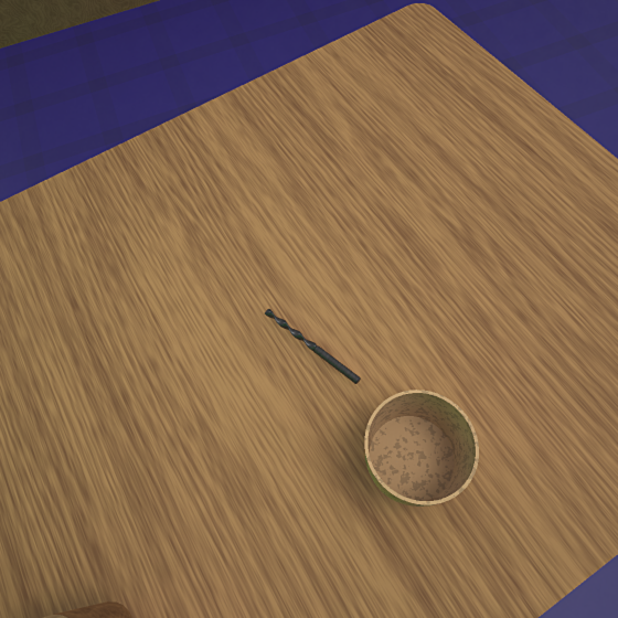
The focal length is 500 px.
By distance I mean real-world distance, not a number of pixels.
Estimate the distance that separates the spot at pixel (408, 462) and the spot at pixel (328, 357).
0.065 metres
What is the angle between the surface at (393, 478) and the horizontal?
0°
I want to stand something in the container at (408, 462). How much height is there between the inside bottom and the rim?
0.034 metres
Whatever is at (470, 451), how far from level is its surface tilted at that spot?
87°
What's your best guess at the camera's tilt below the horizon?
64°
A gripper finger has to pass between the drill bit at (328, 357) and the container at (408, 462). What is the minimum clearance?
0.023 metres
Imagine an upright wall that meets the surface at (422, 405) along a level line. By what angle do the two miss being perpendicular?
86°
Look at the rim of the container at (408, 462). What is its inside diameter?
0.044 metres
